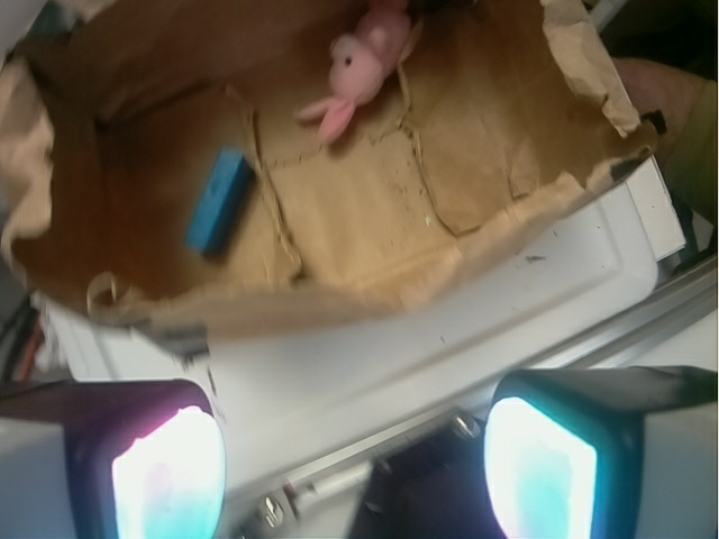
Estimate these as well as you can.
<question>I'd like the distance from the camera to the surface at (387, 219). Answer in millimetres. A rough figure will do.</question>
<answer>It's about 266 millimetres away.</answer>
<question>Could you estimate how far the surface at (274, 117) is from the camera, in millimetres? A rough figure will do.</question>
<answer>It's 268 millimetres away.</answer>
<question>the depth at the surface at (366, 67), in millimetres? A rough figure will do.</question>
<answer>That's 236 millimetres.</answer>
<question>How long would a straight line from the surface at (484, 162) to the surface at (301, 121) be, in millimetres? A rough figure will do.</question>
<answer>Roughly 136 millimetres in a straight line.</answer>
